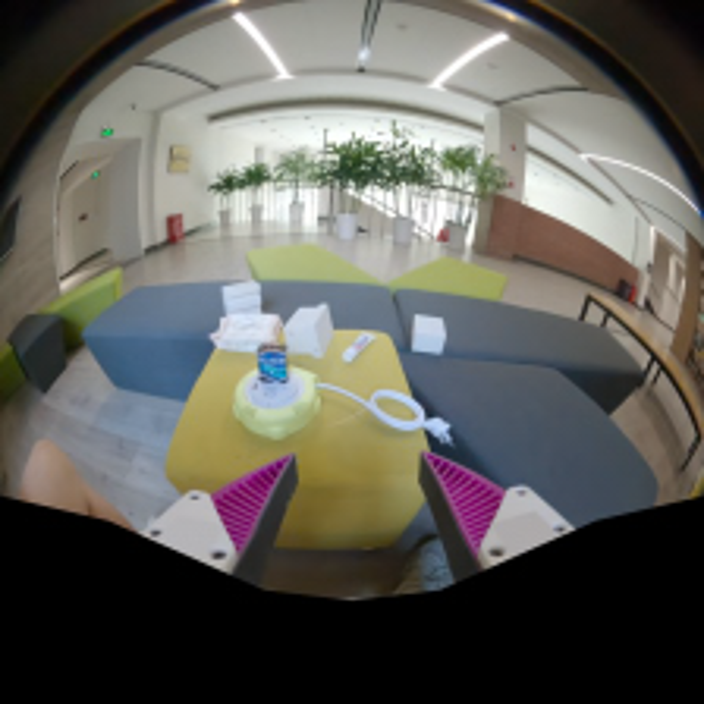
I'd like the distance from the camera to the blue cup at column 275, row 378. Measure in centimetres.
41.8
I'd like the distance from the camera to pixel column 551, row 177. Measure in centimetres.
420.5
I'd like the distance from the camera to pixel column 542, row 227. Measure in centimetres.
389.1
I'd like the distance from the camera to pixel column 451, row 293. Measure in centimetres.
112.0
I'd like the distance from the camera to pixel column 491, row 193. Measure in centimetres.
353.8
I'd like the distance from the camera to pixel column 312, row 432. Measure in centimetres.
40.4
